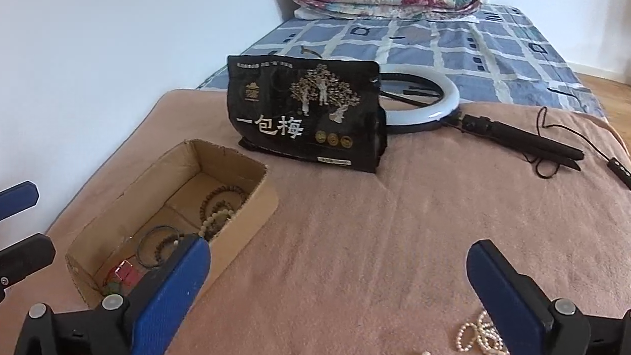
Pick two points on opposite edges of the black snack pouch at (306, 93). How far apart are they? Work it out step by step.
Physical size ≈ 14.2 cm
Edges: (303, 159), (309, 58)
Size in the image = √((309 - 303)² + (159 - 58)²) = 101 px
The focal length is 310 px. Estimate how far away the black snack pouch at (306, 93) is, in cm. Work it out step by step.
Distance from the camera = focal length × physical size / size in the image = 310 × 14.2 / 101 = 43.6 cm
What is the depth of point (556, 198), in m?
0.340
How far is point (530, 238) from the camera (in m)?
0.302
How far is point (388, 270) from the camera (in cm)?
30.2
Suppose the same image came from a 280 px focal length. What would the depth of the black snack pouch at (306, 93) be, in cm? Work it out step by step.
Distance from the camera = focal length × physical size / size in the image = 280 × 14.2 / 101 = 39.4 cm
